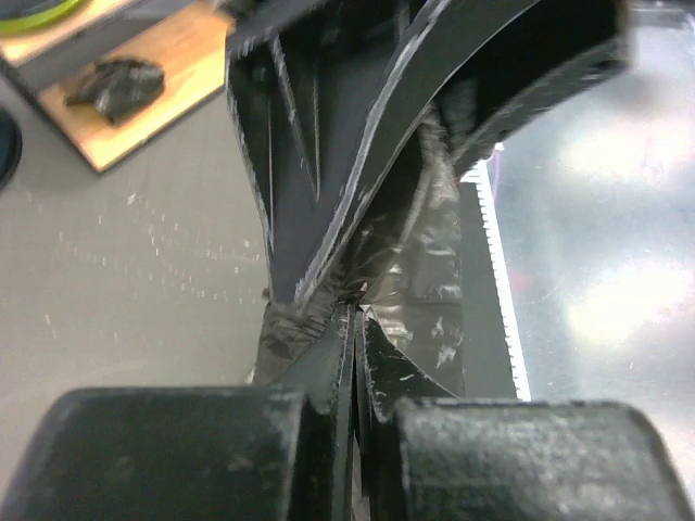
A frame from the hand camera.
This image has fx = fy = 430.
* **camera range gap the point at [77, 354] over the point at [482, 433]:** 0.402m.
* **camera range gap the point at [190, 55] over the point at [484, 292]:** 0.112m.
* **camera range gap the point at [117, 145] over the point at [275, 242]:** 0.390m.
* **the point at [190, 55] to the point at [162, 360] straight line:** 0.419m.
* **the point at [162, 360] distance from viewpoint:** 0.435m.
